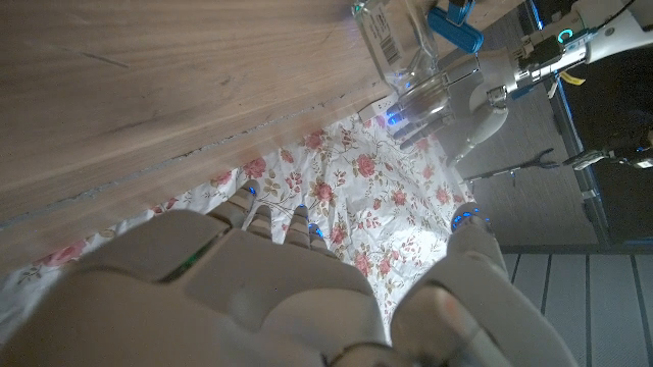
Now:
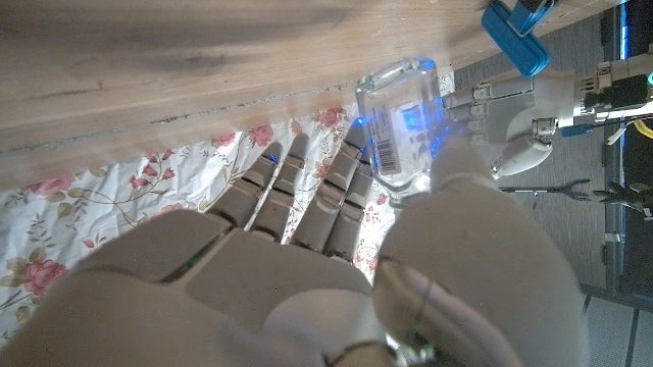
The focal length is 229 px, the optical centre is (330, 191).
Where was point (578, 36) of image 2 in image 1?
[505, 33]
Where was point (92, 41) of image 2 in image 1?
[166, 72]
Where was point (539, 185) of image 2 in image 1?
[512, 164]
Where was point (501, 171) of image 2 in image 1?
[474, 140]
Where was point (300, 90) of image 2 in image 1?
[291, 110]
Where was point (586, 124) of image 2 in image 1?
[527, 85]
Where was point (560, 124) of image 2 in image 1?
[508, 90]
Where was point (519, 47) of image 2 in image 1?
[459, 34]
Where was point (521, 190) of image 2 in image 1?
[499, 172]
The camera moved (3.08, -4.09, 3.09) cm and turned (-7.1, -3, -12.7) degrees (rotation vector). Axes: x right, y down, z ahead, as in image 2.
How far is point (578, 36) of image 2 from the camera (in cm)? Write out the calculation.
Same point in image 1: (505, 33)
Lens distortion: small, but non-square pixels can throw off triangulation
Depth by eye ≈ 121.8 cm
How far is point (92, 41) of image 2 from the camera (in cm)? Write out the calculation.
Same point in image 1: (166, 72)
Lens distortion: small, but non-square pixels can throw off triangulation
Depth by eye ≈ 9.9 cm
